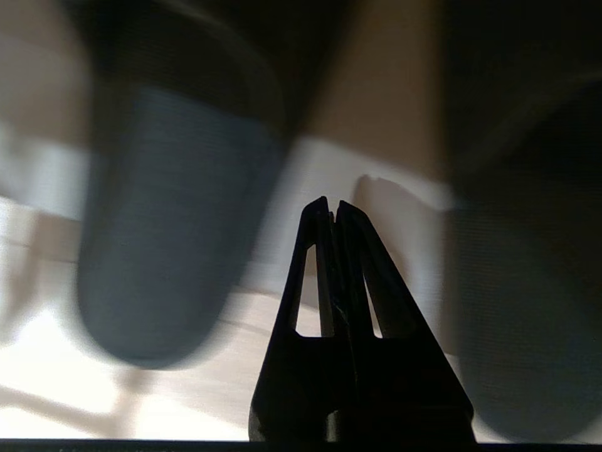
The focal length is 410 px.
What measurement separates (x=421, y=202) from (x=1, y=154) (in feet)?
0.762

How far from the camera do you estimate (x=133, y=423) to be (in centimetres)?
27.6

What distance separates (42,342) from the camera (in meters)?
0.264

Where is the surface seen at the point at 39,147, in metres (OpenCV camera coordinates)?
(-0.142, -0.043, 0.218)

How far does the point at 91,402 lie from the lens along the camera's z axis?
0.893 feet

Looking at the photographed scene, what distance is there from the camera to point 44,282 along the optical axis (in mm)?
257

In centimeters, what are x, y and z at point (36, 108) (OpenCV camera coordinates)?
(-14.0, -6.2, 21.2)

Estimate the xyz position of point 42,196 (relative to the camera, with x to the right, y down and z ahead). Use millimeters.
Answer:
(-152, -18, 236)

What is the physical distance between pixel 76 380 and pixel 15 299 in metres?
0.066

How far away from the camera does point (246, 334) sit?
268 millimetres

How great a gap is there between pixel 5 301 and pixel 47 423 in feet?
0.295

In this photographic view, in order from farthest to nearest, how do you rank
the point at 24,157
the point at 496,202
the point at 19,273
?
the point at 19,273, the point at 24,157, the point at 496,202

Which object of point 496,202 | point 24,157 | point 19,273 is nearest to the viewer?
point 496,202

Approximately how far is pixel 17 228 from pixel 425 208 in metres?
0.245

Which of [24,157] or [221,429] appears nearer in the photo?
[24,157]

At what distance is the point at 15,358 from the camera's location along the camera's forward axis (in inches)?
10.44

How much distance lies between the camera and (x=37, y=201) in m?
0.241

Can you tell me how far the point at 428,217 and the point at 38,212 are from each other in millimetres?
232

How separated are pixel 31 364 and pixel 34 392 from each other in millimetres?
20

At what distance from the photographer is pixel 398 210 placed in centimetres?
20.1

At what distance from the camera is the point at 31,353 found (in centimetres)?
26.5

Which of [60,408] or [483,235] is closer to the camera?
[483,235]

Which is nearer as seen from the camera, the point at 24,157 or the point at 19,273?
the point at 24,157
